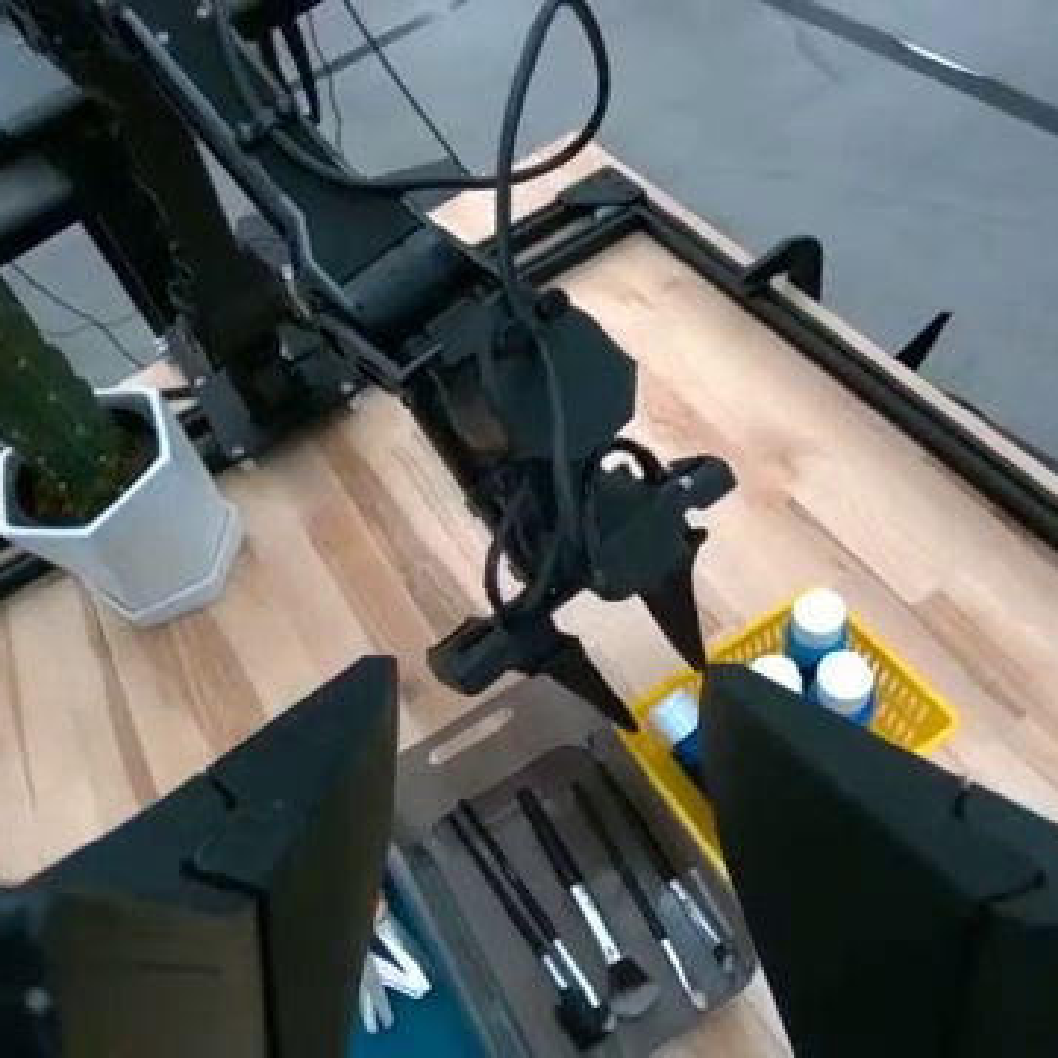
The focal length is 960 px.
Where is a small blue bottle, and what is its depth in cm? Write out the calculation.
Position in the image: (818, 636)
Edge pixels: (789, 654), (841, 602)
Span in the image = √((841 - 789)² + (654 - 602)²) = 74 px
True span ≈ 3.9 cm
Distance = focal length × true span / span in the image = 960 × 3.9 / 74 = 50.6 cm
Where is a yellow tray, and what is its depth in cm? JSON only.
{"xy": [915, 718], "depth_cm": 52.6}
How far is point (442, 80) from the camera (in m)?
2.856
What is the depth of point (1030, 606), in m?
0.588
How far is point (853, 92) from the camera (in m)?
2.364
